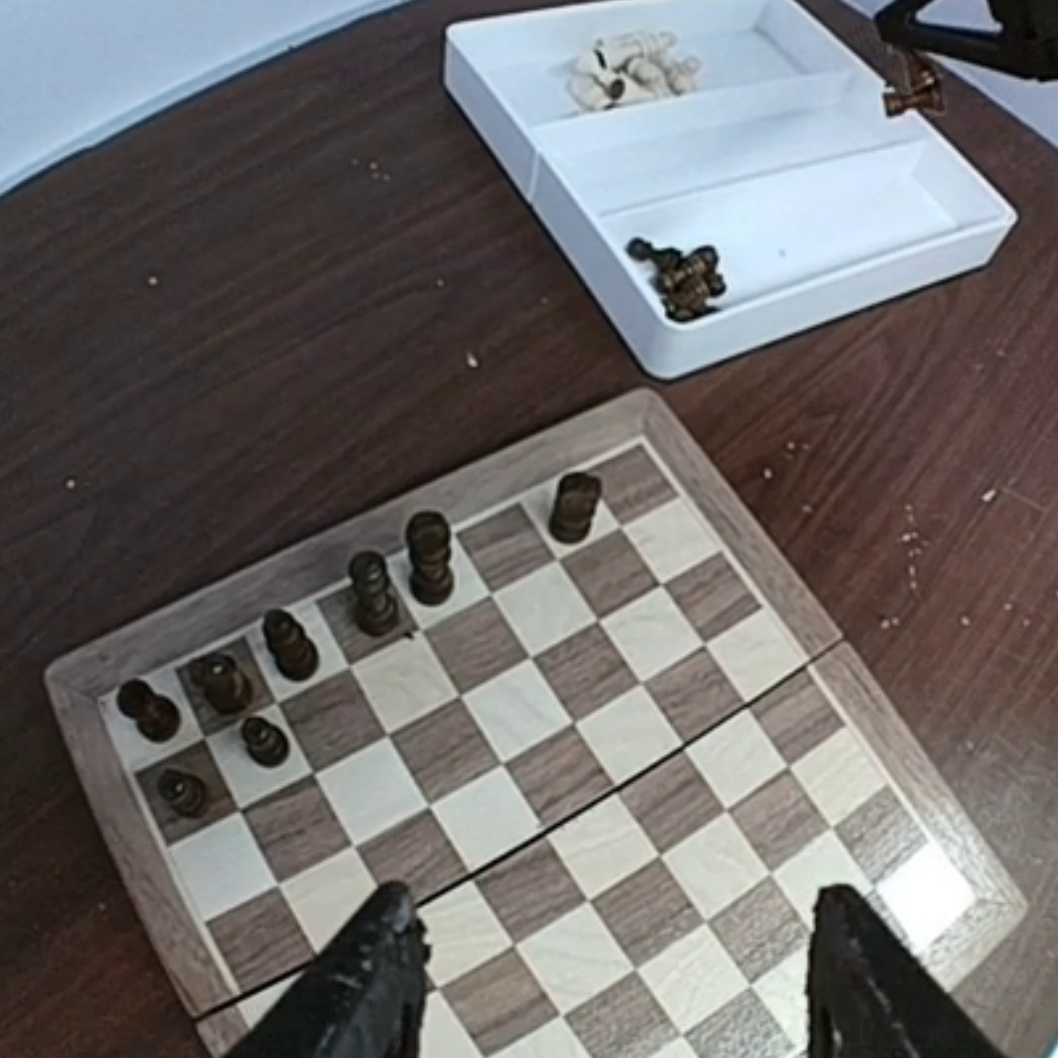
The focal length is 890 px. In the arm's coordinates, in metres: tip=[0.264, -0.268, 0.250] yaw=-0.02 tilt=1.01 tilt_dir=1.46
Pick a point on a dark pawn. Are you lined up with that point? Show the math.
Dark pawn: at (143, 705)
Spot straight below the gripper: (520, 962)
Offset right in the picture ≈ -0.134 m
Offset up in the picture ≈ 0.069 m
Picture right, in the arm's axes = (cos(yaw), sin(yaw)) = (cos(-0.02), sin(-0.02)) = (1.000, -0.020)
Picture up, in the arm's axes = (-sin(yaw), cos(yaw)) = (0.020, 1.000)
Move = offset right × picture right + offset up × picture up = -0.134 × (1.000, -0.020) + 0.069 × (0.020, 1.000) = (-0.133, 0.072) m
Goal = tip + move = (0.264, -0.268) + (-0.133, 0.072) = (0.131, -0.196) m
Length of the move = √((-0.133)² + 0.072²) = 0.151 m
Lined up (within 0.02 m)? 0.151 ≥ 0.02, so no
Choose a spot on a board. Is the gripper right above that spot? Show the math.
Board: at (581, 668)
Spot straight below the gripper: (520, 962)
Offset right in the picture ≈ 0.018 m
Offset up in the picture ≈ 0.110 m
Picture right, in the arm's axes = (cos(yaw), sin(yaw)) = (cos(-0.02), sin(-0.02)) = (1.000, -0.020)
Picture up, in the arm's axes = (-sin(yaw), cos(yaw)) = (0.020, 1.000)
Move = offset right × picture right + offset up × picture up = 0.018 × (1.000, -0.020) + 0.110 × (0.020, 1.000) = (0.020, 0.110) m
Goal = tip + move = (0.264, -0.268) + (0.020, 0.110) = (0.284, -0.158) m
Length of the move = √(0.020² + 0.110²) = 0.112 m
Lined up (within 0.02 m)? 0.112 ≥ 0.02, so no
